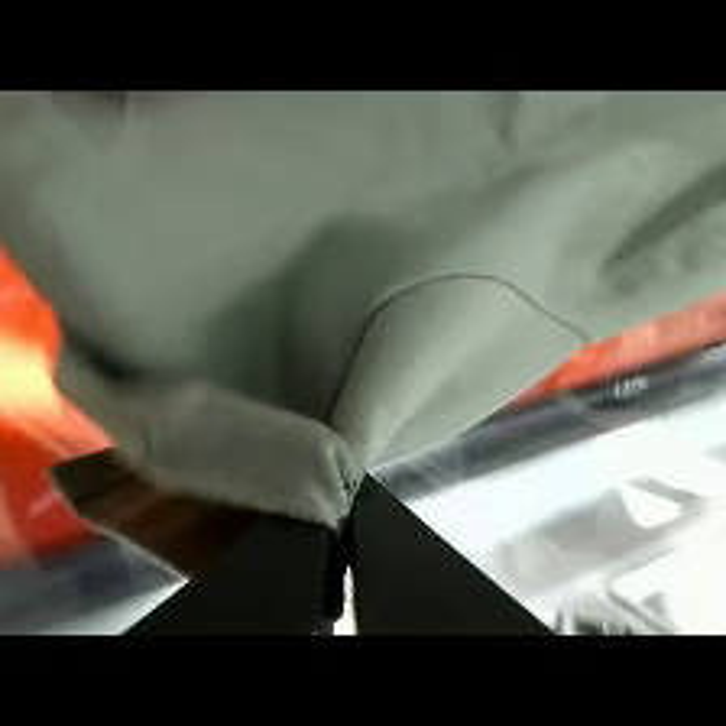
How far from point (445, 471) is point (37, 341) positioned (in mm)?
237

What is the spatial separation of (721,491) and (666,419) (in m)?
0.092

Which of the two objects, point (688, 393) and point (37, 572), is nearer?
point (37, 572)

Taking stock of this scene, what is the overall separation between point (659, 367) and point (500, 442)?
13.1 centimetres

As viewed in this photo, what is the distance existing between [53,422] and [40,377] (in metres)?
0.022

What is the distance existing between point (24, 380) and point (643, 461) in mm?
388

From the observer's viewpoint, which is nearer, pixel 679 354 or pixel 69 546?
pixel 69 546

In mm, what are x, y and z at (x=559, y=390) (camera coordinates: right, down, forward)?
(135, 9, 476)

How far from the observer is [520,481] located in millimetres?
472

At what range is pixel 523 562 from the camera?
0.489 m

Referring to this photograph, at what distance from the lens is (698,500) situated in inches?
21.72

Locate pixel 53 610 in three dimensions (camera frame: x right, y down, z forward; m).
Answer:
(-0.129, 0.107, 0.353)

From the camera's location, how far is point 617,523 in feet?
1.709

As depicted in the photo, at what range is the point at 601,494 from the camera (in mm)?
506

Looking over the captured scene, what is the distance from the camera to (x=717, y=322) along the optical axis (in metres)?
0.531

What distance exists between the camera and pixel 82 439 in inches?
13.33

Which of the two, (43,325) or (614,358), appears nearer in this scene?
(43,325)

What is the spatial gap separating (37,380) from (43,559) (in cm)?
8.5

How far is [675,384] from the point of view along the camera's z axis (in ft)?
1.690

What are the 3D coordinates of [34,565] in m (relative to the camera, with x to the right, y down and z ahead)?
(-0.136, 0.085, 0.347)

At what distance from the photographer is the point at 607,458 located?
50.0 cm
